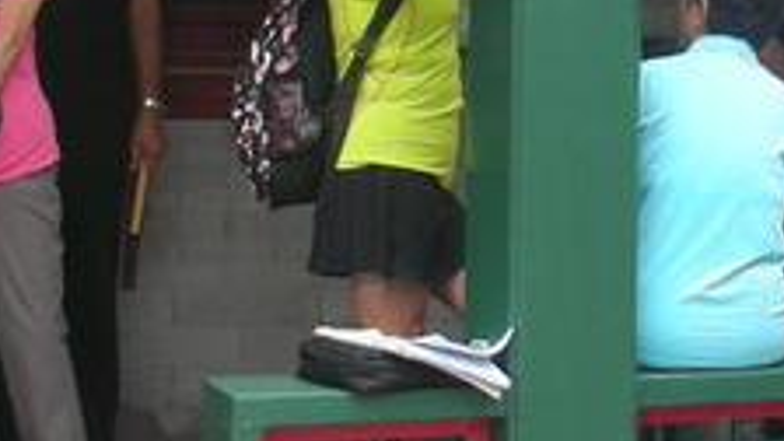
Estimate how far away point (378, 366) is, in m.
3.923
